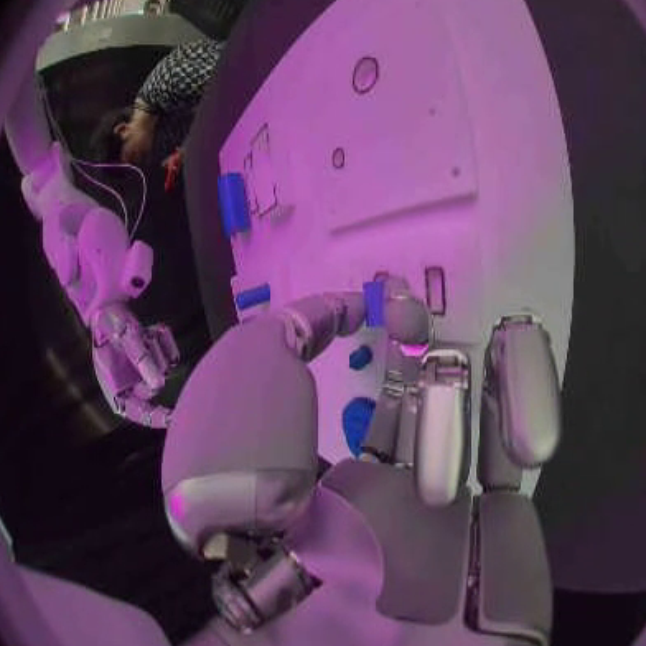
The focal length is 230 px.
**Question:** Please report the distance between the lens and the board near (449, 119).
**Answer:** 9.2 cm

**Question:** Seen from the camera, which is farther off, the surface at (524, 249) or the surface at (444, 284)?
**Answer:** the surface at (444, 284)

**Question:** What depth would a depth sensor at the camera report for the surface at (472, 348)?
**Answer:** 11.6 cm

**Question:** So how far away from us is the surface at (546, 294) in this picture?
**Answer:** 7.8 cm

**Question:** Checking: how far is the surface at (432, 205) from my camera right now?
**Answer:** 11.5 cm

